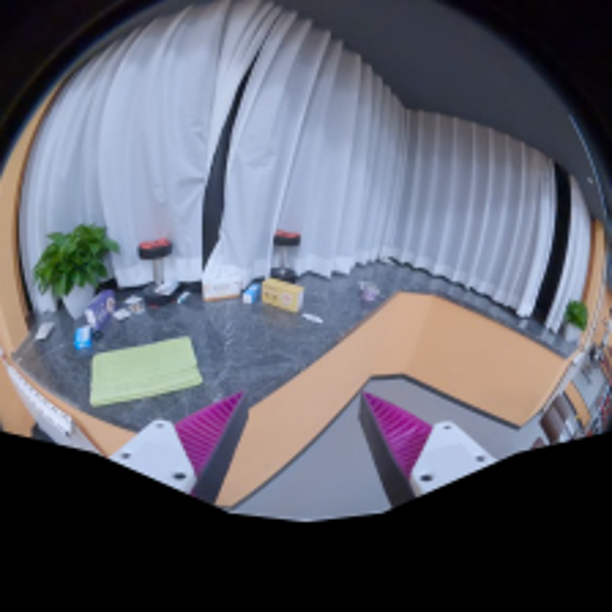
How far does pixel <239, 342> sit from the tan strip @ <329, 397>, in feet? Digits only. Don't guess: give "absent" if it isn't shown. 2.1
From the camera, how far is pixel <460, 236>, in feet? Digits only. 5.6
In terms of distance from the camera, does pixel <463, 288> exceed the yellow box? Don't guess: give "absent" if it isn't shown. yes
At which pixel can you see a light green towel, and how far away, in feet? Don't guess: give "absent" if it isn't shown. <146, 370>, 1.8 feet
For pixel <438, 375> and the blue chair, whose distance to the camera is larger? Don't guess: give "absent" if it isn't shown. absent
